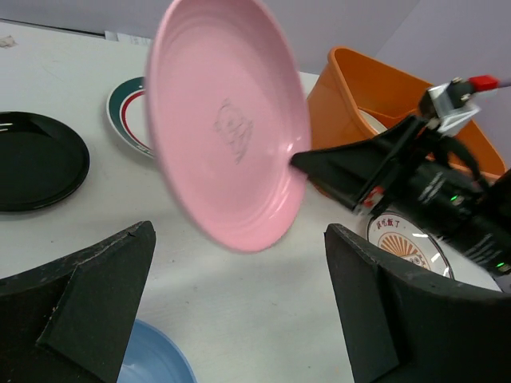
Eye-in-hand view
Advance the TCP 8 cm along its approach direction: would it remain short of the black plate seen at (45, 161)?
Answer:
Yep
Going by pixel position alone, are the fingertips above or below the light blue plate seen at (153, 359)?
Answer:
Above
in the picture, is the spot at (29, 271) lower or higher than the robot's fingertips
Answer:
Lower
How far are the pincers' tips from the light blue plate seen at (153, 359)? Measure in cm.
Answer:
25.1
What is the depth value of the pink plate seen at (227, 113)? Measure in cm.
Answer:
26.3
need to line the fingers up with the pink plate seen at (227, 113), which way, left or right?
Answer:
left
